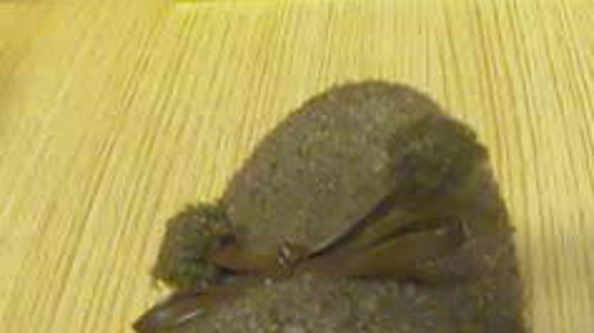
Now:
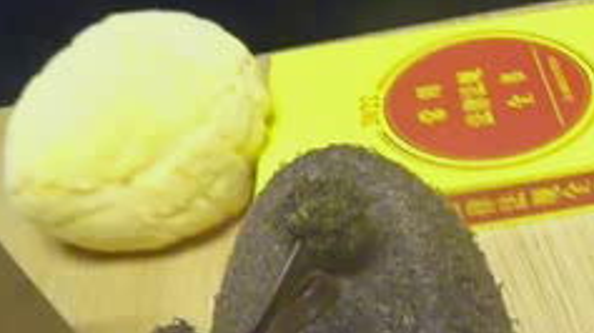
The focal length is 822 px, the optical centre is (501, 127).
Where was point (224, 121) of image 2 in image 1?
out of view
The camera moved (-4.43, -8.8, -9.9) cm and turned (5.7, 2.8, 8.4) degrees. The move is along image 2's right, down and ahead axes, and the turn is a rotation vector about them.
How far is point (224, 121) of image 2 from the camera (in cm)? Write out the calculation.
In image 1: out of view, so can't triangulate
Estimated depth ≈ 42.9 cm
